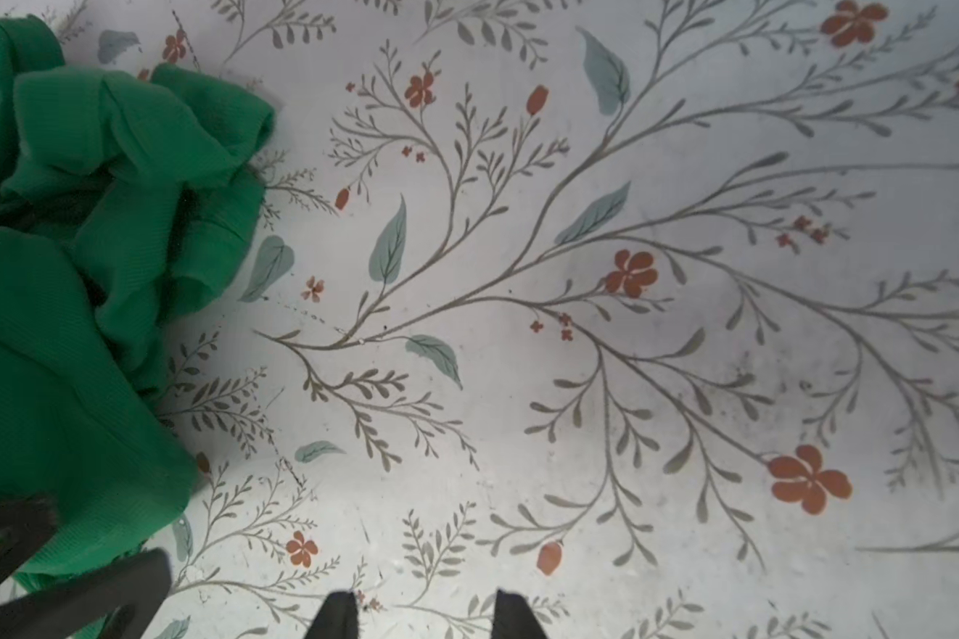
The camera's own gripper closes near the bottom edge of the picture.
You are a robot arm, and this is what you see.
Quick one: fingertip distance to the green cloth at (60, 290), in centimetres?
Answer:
18.9 centimetres.
